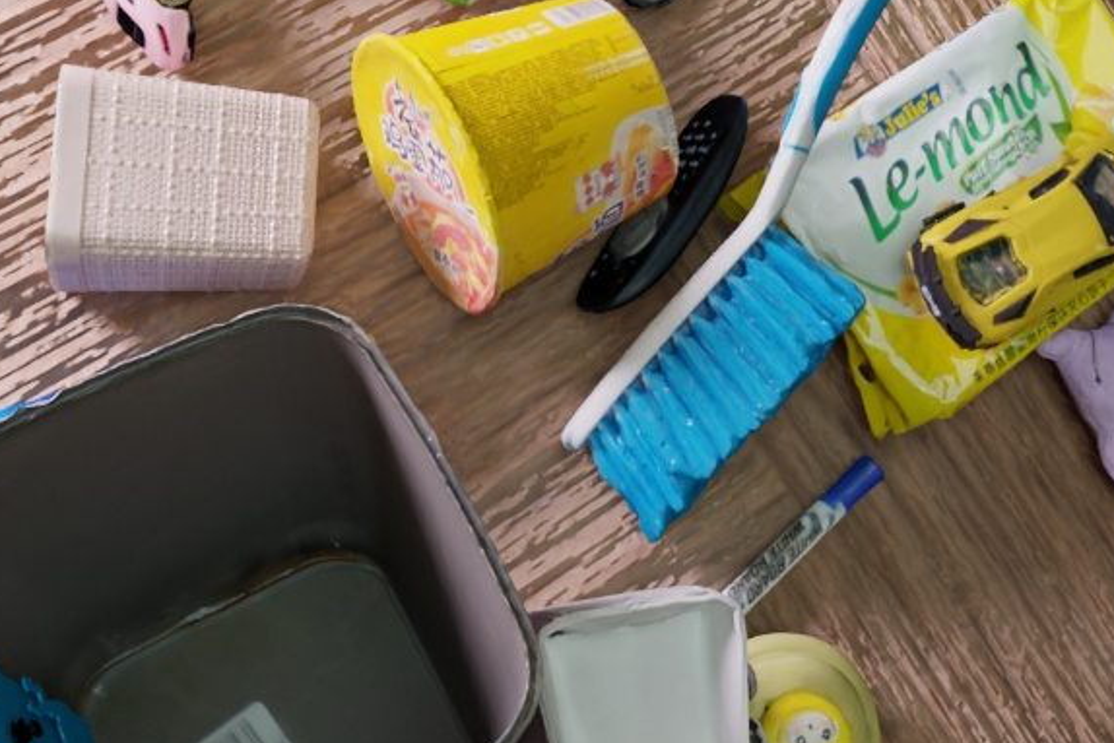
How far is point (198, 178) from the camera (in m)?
0.768
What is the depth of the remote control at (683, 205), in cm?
89.3
